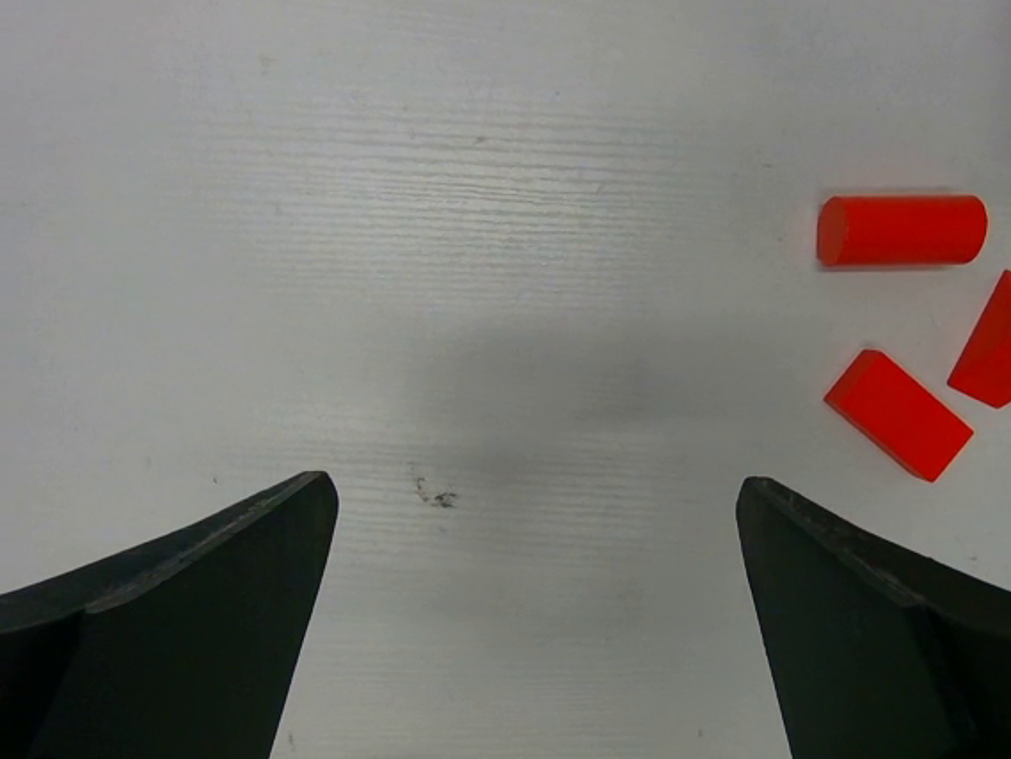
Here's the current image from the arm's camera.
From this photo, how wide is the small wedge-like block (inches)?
around 1.0 inches
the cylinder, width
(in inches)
around 1.0 inches
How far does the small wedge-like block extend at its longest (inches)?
around 2.1 inches
